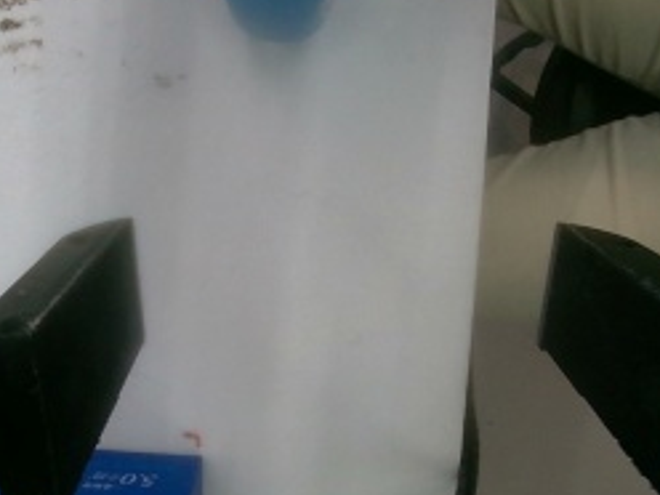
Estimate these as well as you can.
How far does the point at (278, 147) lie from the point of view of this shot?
Approx. 29 cm
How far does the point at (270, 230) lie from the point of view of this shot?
Approx. 29 cm
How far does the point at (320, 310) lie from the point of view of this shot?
Approx. 30 cm
